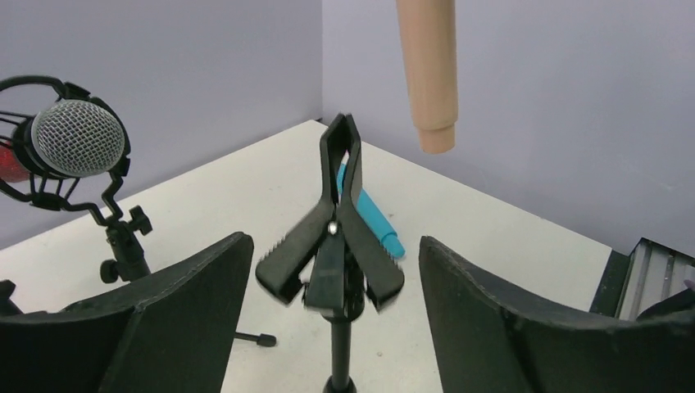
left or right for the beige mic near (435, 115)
right
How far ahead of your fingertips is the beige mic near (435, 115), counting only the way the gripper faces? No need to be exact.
10 centimeters
